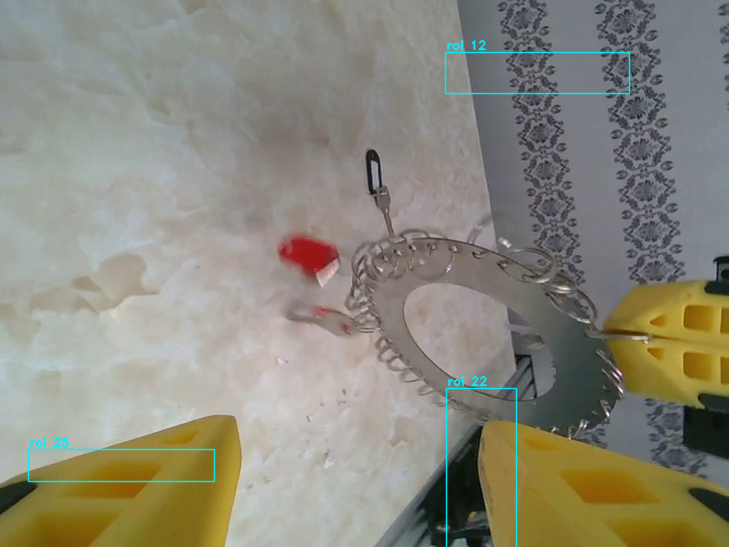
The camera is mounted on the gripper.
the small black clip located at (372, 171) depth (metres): 0.445
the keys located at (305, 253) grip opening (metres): 0.028
